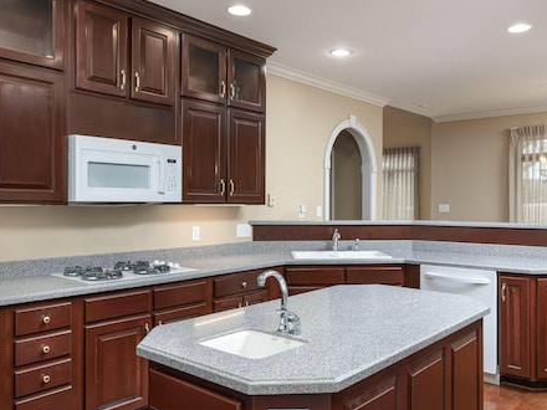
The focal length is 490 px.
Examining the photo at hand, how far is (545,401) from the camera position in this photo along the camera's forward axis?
3.13m

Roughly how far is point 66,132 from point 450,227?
3.20 metres

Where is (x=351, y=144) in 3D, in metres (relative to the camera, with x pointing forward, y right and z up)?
(6.28, 1.00, 0.77)

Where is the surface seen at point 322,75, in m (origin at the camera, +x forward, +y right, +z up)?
(4.98, 0.50, 1.31)

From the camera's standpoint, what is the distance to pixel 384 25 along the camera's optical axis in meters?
3.57

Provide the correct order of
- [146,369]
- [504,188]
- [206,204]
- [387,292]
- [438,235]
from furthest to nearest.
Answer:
[504,188]
[438,235]
[206,204]
[146,369]
[387,292]

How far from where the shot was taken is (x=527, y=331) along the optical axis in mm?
3302

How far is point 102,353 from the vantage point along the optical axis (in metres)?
2.79

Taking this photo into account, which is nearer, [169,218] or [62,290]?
[62,290]

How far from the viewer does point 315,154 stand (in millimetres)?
5176

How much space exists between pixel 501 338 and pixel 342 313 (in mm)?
2040

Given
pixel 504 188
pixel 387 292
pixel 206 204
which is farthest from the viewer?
pixel 504 188

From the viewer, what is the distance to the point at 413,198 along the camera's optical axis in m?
7.77

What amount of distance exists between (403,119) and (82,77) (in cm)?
535

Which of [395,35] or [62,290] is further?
[395,35]

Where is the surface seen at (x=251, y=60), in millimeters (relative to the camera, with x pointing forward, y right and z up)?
(4029, -168, 1166)

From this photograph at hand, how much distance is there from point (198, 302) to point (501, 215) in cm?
522

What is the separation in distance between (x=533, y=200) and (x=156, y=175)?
17.6 feet

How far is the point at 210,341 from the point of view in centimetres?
168

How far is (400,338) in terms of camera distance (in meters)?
1.61

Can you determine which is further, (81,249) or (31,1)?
(81,249)

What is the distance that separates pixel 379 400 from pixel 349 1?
2584mm

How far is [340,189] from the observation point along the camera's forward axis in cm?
643
